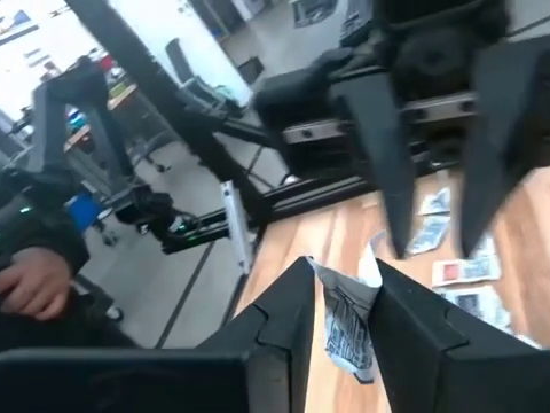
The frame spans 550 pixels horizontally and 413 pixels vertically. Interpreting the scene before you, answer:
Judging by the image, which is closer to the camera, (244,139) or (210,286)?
(244,139)

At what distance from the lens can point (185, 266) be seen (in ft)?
8.502

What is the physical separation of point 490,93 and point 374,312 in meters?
0.098

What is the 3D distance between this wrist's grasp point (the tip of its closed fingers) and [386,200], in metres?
0.041

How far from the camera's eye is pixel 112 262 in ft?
11.422

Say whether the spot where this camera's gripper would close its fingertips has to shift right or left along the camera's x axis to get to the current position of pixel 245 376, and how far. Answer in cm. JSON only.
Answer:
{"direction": "left", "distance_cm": 2.2}

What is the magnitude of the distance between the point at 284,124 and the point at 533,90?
11.4 centimetres

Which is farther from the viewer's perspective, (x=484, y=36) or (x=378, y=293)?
(x=484, y=36)

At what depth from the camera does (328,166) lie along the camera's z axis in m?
0.213

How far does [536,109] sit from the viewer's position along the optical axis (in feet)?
0.431

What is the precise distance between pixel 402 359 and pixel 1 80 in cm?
414.7

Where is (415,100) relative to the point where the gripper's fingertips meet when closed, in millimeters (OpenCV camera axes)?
(47, -68, 61)

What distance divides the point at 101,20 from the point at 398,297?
0.571 m

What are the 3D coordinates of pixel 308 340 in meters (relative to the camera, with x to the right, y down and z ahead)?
(0.008, 0.031, 0.085)

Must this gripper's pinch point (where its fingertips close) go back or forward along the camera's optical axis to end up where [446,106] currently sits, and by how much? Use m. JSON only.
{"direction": "forward", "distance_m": 0.051}

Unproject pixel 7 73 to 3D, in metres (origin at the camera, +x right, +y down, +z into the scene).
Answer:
(-2.272, -1.130, 3.337)

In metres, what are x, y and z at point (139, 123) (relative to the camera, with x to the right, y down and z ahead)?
(-1.490, -0.920, 4.233)

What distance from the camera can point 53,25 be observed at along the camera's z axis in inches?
137.76

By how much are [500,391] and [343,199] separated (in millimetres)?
553

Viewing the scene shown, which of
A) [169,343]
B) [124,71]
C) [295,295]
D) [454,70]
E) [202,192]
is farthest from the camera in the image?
[202,192]

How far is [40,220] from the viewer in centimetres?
49.1

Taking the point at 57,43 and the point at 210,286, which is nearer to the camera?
the point at 210,286

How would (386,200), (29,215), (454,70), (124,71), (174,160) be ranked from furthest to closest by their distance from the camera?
(174,160)
(124,71)
(29,215)
(454,70)
(386,200)

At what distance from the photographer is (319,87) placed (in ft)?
0.601

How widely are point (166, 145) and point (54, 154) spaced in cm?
433.7

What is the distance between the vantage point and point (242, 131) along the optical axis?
0.561 metres

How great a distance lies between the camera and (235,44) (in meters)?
4.425
